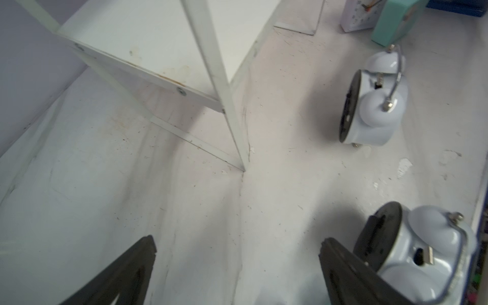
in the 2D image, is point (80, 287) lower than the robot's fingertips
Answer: yes
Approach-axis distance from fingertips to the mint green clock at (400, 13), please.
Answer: 25.2 centimeters
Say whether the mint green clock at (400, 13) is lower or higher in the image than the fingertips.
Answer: higher
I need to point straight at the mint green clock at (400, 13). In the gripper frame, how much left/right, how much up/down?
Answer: 24.0 centimeters right and 14.4 centimeters up
